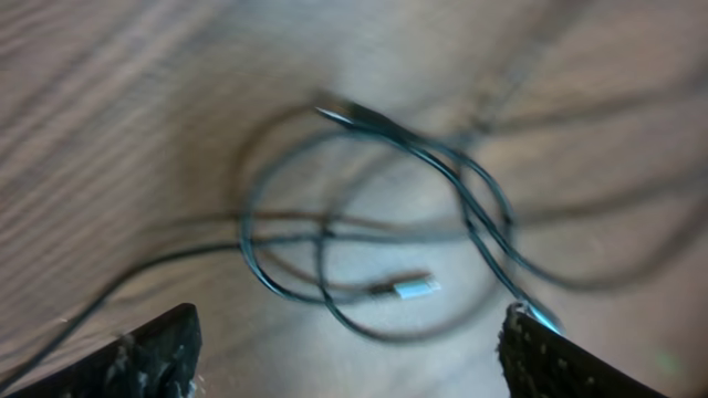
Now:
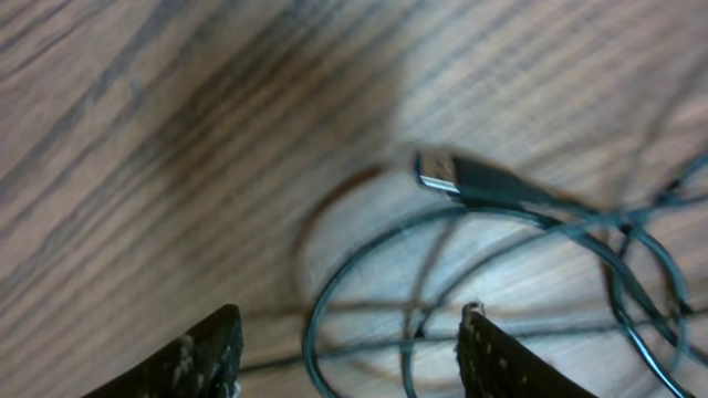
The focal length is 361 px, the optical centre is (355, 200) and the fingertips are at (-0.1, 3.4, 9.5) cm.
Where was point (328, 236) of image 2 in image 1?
[262, 156]
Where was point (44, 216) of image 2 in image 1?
[55, 128]
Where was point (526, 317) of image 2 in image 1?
[404, 228]
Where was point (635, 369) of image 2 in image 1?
[486, 275]
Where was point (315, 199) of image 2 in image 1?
[253, 129]
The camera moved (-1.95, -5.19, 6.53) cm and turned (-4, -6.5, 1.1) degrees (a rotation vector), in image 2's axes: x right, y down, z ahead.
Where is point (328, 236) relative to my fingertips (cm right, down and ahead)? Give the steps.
In image 1: (262, 156)
Lens distortion: small
Corrected for the turn = (262, 156) rotated by (4, 6.5, -1.1) degrees = (303, 133)
Shift in y = 133 − 236 = -103 px
Pixels from centre = 133 − 200 = -67 px
Depth = (focal length × move down − pixels from centre × move ahead) ÷ shift = (361 × (-5.19) − (-67) × 6.53) ÷ (-103) = (-1873.59 − (-437.51)) ÷ (-103) = -1436.08 ÷ (-103) = 13.9 cm
Right of the camera = (x − centre x) × depth ÷ focal length = (328 − 355) × 13.9 ÷ 361 = -1.0 cm
Down from the camera = (y − centre y) × depth ÷ focal length = (236 − 200) × 13.9 ÷ 361 = 1.4 cm
From the fingertips = (right, down, depth) − fingertips = (-1.0, 1.4, 13.9) − (-0.1, 3.4, 9.5) = (-0.9, -2.0, 4.4) cm
Would closing now pinch that exact spot? no
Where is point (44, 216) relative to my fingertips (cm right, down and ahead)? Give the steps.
In image 1: (55, 128)
Lens distortion: small
Corrected for the turn = (55, 128) rotated by (4, 6.5, -1.1) degrees = (113, 113)
Shift in y = 113 − 216 = -103 px
Pixels from centre = 113 − 200 = -87 px
Depth = (focal length × move down − pixels from centre × move ahead) ÷ shift = (361 × (-5.19) − (-87) × 6.53) ÷ (-103) = (-1873.59 − (-568.11)) ÷ (-103) = -1305.48 ÷ (-103) = 12.7 cm
Right of the camera ≈ -11.1 cm
Down from the camera ≈ 0.6 cm
From the fingertips = (right, down, depth) − fingertips = (-11.1, 0.6, 12.7) − (-0.1, 3.4, 9.5) = (-11.0, -2.8, 3.2) cm
Would closing now pinch that exact spot? no
